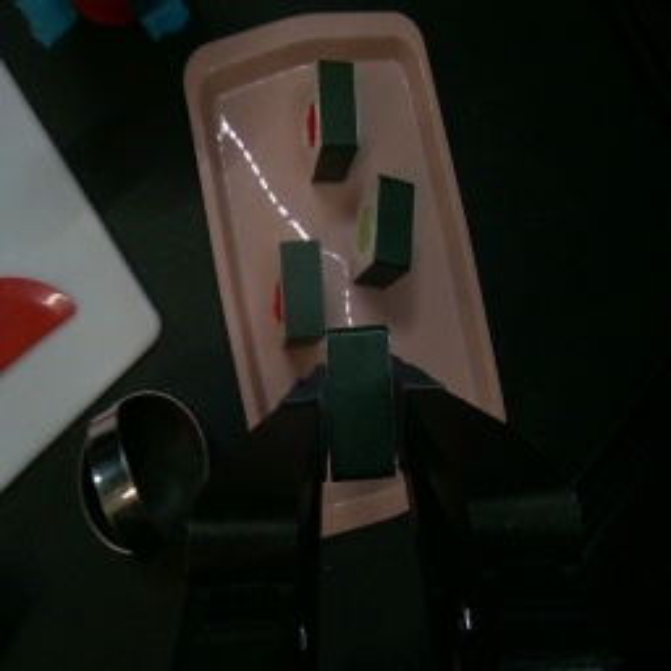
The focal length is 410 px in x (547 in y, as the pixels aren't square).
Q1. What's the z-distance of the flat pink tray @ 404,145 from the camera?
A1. 0.26 m

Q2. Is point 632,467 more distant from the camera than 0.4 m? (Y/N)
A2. N

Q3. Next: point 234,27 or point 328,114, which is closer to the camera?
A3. Point 328,114

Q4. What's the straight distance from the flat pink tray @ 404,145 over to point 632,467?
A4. 0.22 m

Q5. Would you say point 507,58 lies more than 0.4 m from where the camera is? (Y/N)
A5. N

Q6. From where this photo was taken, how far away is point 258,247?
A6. 0.23 m

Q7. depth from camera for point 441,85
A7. 0.27 m

